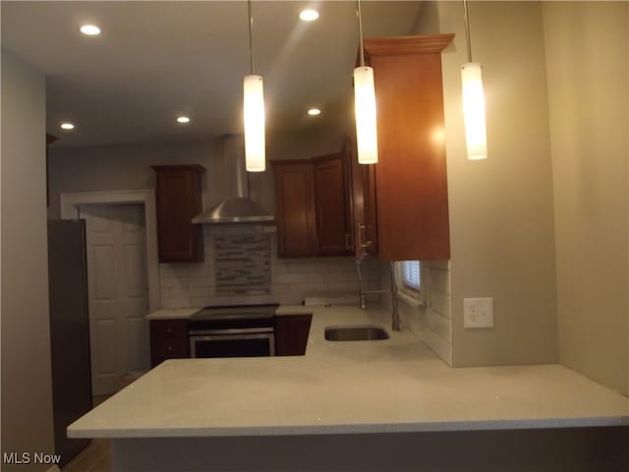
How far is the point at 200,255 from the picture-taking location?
14.4ft

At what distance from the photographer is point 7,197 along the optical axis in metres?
2.40

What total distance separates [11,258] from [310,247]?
8.18 feet

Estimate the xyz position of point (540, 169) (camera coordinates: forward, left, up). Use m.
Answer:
(1.73, -0.93, 0.27)

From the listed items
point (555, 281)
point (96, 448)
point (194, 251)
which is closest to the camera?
point (555, 281)

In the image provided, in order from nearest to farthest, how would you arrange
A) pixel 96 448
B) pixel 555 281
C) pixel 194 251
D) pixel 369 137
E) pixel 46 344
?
1. pixel 369 137
2. pixel 555 281
3. pixel 46 344
4. pixel 96 448
5. pixel 194 251

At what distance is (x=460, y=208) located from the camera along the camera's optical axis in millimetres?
1764

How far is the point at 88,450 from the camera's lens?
3.23m

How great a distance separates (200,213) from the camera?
4.32 meters

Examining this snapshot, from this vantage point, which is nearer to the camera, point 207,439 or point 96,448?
point 207,439

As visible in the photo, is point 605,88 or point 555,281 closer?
point 605,88

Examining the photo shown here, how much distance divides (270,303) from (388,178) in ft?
9.54

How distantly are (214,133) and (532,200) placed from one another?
3328 mm

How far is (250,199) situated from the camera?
4348mm

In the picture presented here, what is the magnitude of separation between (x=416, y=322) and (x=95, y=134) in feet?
11.6

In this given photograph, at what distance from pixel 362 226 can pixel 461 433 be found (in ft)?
4.11

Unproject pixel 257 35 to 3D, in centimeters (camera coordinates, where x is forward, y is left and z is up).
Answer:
(241, 32, 115)

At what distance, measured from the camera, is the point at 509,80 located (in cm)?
175

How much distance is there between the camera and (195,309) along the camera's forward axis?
14.2ft

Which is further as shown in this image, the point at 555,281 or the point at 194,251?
the point at 194,251

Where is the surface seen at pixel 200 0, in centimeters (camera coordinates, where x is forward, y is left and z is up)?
(205, 55, 115)

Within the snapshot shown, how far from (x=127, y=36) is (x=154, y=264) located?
260cm

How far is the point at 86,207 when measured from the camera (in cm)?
463
